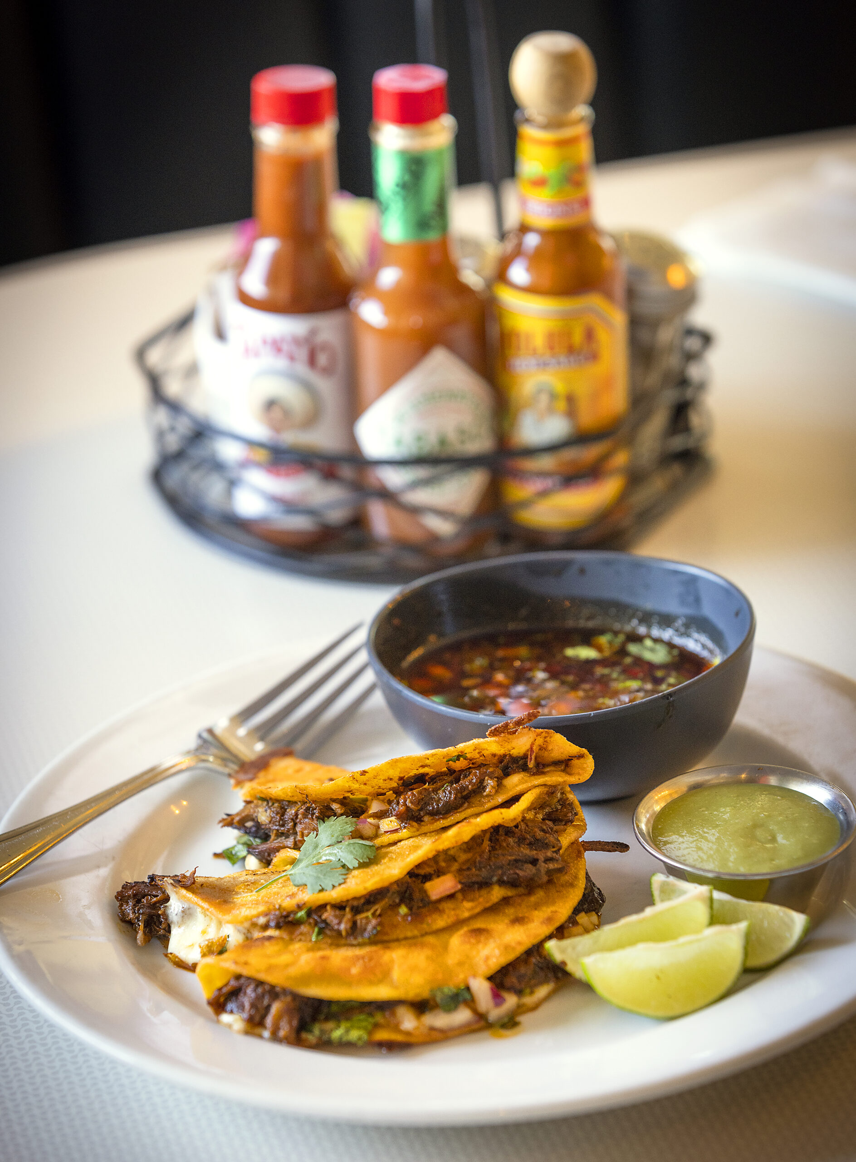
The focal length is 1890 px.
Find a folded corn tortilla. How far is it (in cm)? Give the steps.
Pixel: (260, 903)
Opposite edges: (170, 931), (584, 826)
Apparent span = sqrt((584 - 170)^2 + (931 - 826)^2) = 427 px
Real span ≈ 11.6 cm
Depth = focal length * real span / apparent span = 1890 * 11.6 / 427 = 51.3 cm
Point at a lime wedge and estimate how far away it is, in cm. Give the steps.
Pixel: (670, 972)
Opposite edges: (593, 988), (743, 957)
Apparent span = sqrt((743 - 593)^2 + (988 - 957)^2) = 153 px
Real span ≈ 3.9 cm
Depth = focal length * real span / apparent span = 1890 * 3.9 / 153 = 48.2 cm
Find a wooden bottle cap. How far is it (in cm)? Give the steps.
Pixel: (552, 75)
Opposite edges: (520, 107), (582, 42)
Apparent span = sqrt((582 - 520)^2 + (107 - 42)^2) = 90 px
Real span ≈ 3.2 cm
Depth = focal length * real span / apparent span = 1890 * 3.2 / 90 = 67.2 cm
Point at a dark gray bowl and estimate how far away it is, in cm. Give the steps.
Pixel: (581, 603)
Opposite edges: (372, 624), (745, 677)
Apparent span = sqrt((745 - 372)^2 + (677 - 624)^2) = 377 px
Real span ≈ 12.4 cm
Depth = focal length * real span / apparent span = 1890 * 12.4 / 377 = 62.2 cm
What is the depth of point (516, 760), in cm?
53.5
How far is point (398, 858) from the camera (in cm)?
51.2
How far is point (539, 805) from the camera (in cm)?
53.3
